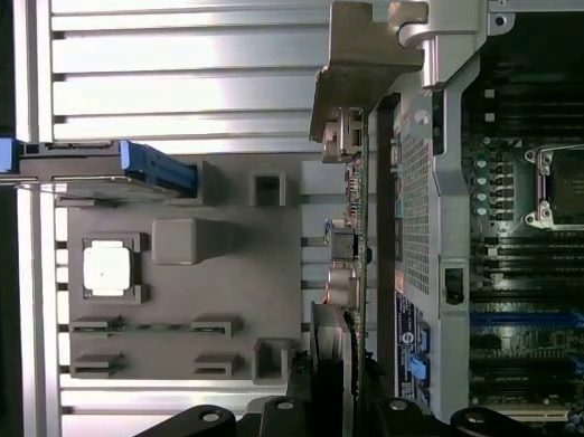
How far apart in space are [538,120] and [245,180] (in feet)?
0.87

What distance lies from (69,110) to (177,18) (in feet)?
0.44

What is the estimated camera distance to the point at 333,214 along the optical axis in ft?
1.34

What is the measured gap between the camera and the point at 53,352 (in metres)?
0.43

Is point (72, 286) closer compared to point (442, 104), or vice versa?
point (442, 104)

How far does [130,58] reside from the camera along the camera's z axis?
0.43 metres

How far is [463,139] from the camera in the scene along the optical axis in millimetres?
381

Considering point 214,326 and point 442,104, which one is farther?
point 214,326

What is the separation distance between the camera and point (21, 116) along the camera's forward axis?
17.08 inches

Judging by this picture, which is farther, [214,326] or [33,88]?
[33,88]

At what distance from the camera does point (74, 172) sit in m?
0.27

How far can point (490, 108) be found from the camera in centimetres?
37.7

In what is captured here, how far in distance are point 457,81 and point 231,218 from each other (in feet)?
0.76

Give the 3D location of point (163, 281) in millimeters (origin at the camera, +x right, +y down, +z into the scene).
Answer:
(-119, 59, 414)

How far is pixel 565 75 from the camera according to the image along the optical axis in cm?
35.9

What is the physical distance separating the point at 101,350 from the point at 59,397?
6.9cm

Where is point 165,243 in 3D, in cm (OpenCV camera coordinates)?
(-7.7, 1.5, 27.1)

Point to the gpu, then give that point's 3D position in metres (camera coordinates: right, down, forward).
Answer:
(359, 65), at (0.018, -0.039, 0.114)
